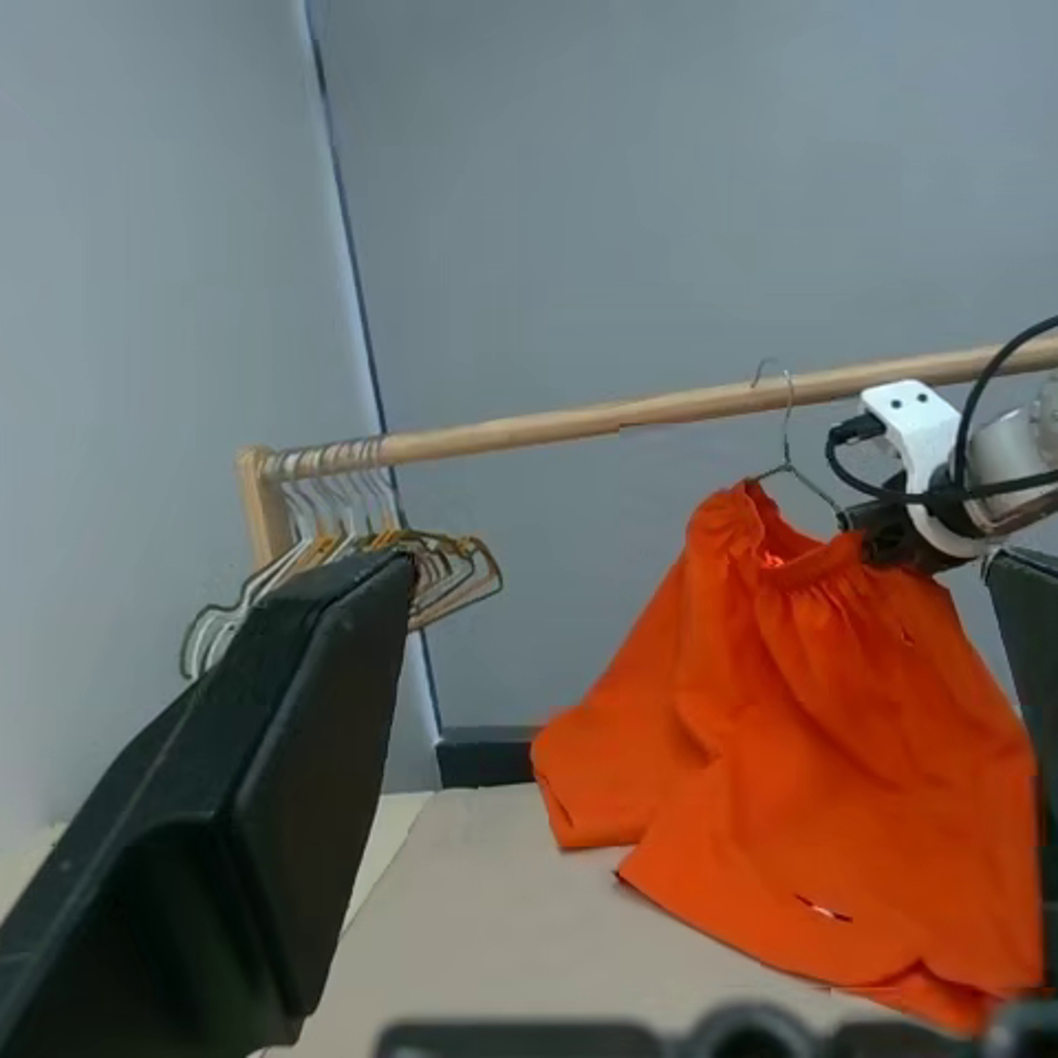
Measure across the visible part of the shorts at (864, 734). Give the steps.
True size ≈ 24.0 cm
Opposite edges: (734, 948), (949, 597)
Size in the image = √((949 − 734)² + (948 − 597)²) = 412 px
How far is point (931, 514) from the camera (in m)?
0.467
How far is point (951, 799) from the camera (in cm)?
52.3
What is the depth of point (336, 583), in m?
0.085
